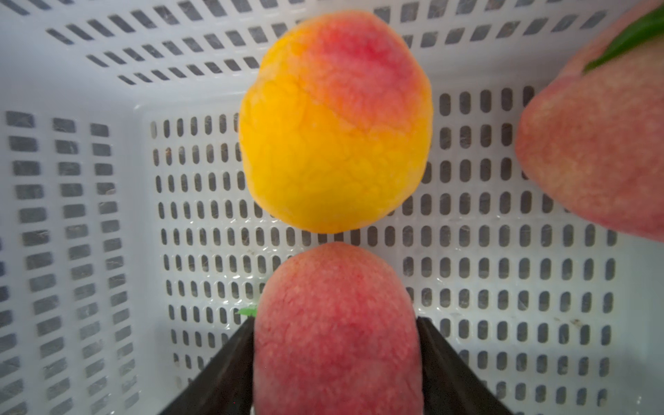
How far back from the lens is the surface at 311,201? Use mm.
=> Approx. 69 mm
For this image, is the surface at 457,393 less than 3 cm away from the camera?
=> No
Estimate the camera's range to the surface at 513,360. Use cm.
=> Approx. 12.2 cm
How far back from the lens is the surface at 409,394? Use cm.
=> Approx. 7.1 cm
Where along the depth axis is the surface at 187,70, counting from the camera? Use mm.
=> Approx. 118 mm
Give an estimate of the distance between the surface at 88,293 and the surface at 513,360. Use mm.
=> Approx. 232 mm
